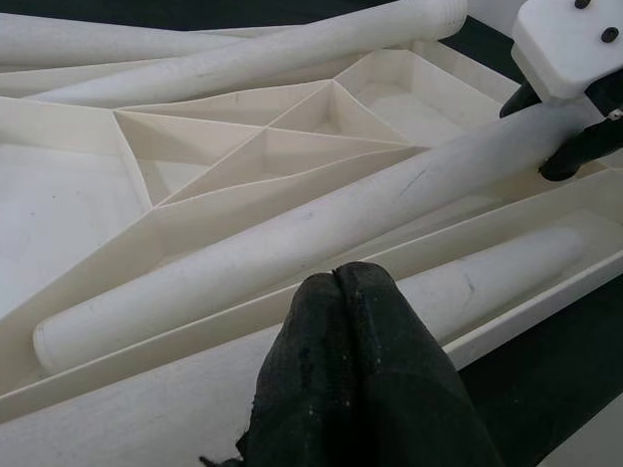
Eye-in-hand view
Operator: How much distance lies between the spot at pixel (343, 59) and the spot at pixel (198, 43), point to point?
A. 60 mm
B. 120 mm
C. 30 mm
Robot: B
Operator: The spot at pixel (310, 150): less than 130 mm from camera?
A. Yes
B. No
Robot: B
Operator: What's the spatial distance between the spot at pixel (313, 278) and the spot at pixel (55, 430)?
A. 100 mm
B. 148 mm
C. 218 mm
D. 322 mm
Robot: A
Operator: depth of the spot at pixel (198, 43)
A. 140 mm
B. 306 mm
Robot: B
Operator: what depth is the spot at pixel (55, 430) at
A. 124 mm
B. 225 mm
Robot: A
